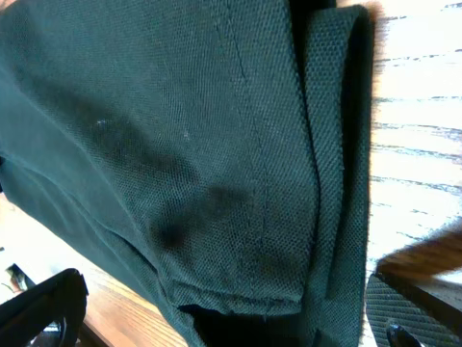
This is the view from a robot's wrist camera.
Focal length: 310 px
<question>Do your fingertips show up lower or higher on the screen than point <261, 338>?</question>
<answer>higher</answer>
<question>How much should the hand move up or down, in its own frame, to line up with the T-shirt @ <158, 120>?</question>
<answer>up by 4.1 centimetres</answer>
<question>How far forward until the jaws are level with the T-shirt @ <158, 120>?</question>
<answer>approx. 4.1 centimetres</answer>
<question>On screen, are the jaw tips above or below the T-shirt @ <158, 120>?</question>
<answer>below</answer>
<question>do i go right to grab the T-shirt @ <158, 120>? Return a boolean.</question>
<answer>false</answer>
